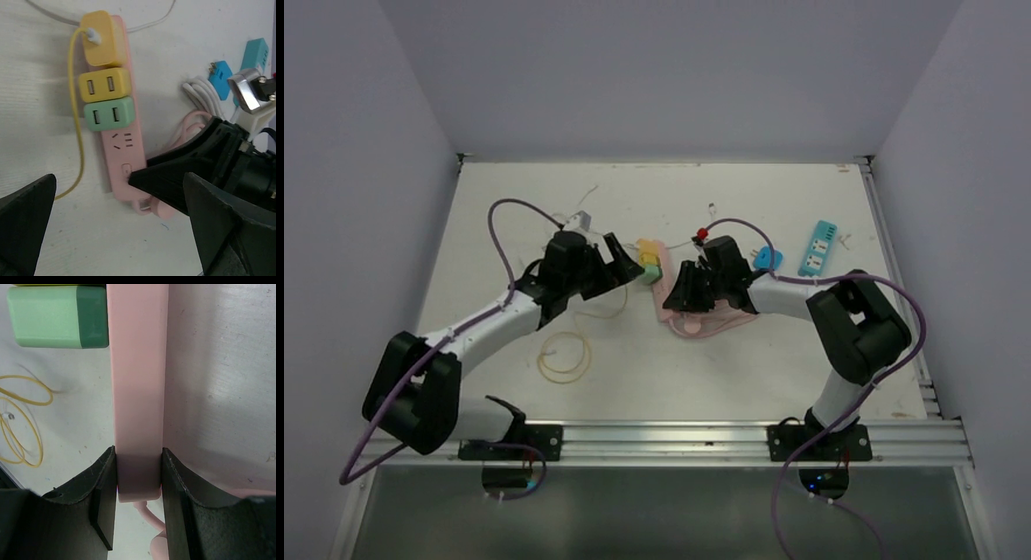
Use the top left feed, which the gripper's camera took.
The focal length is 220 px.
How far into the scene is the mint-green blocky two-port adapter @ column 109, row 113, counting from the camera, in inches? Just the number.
7.8
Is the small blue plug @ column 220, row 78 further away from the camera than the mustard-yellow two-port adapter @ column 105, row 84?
yes
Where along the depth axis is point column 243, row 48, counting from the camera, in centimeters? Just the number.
50.0
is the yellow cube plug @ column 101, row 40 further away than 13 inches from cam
no
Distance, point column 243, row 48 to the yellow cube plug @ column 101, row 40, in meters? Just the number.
0.428
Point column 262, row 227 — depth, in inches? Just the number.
2.5
